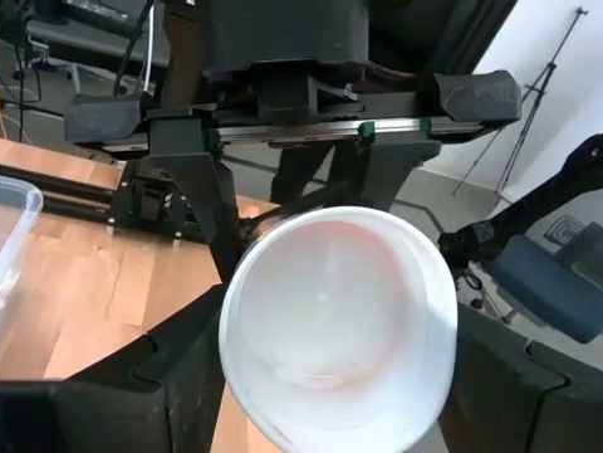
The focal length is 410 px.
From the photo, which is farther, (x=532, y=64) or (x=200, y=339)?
(x=532, y=64)

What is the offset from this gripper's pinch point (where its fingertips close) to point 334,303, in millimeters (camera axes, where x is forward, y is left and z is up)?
(-10, -5, 1)

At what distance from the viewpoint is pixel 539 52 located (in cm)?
323.8

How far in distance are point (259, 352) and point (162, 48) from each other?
3.252ft

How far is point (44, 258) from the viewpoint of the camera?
563 mm

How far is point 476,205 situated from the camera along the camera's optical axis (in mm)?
3975

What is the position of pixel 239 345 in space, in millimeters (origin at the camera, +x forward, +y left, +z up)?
(89, 14, -26)

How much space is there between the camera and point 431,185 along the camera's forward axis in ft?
13.029

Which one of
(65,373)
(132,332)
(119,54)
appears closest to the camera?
(65,373)

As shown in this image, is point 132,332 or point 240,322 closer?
point 240,322

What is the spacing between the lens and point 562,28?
3143mm

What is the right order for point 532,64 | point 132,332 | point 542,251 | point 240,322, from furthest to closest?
point 532,64
point 542,251
point 132,332
point 240,322

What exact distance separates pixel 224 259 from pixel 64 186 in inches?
23.42

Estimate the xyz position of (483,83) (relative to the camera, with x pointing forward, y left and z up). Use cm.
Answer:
(18.2, -7.9, 6.2)

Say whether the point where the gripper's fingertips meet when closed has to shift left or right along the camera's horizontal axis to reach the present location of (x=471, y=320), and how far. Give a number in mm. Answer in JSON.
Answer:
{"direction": "right", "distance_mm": 30}

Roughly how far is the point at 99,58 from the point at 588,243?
2123 mm

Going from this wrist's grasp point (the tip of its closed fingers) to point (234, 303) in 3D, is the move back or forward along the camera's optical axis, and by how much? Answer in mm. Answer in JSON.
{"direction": "back", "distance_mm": 23}

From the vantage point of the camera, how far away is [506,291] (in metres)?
1.876

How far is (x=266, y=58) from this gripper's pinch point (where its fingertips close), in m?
0.080

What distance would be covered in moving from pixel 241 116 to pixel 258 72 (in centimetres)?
4.7

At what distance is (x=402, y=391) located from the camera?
0.292 feet

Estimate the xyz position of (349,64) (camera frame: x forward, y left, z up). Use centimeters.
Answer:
(13.8, -1.6, 5.4)

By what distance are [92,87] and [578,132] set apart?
3625mm

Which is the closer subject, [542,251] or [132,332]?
[132,332]

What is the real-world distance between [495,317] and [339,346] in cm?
250.2

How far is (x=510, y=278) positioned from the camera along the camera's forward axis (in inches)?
71.61

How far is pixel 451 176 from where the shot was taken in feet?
13.448
